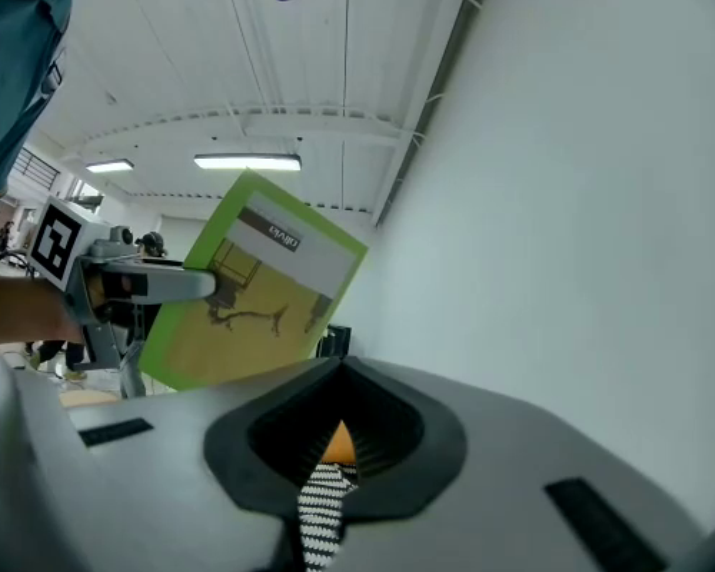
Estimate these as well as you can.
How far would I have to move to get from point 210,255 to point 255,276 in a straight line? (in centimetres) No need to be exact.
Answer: A straight line from point 210,255 to point 255,276 would be 5 cm long.
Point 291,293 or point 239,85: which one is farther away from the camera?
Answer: In this photo, of point 291,293 and point 239,85, the more distant one is point 239,85.
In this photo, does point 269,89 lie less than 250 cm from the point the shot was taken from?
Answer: Yes
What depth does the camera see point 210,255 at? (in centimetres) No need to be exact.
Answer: The distance between the lens and point 210,255 is 17 cm.
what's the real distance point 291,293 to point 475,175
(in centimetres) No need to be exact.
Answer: The 3D distance between point 291,293 and point 475,175 comes to 94 cm.
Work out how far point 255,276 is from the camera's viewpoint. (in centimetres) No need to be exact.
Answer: The range from the camera to point 255,276 is 19 cm.
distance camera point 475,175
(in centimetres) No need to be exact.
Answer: The camera depth at point 475,175 is 78 cm.
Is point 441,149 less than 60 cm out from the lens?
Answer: No
